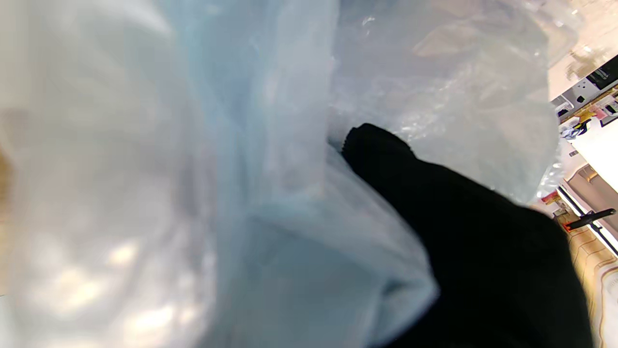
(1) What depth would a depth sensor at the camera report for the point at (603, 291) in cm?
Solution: About 61.4 cm.
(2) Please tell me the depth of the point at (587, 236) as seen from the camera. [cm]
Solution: The point at (587, 236) sits about 73.2 cm away.
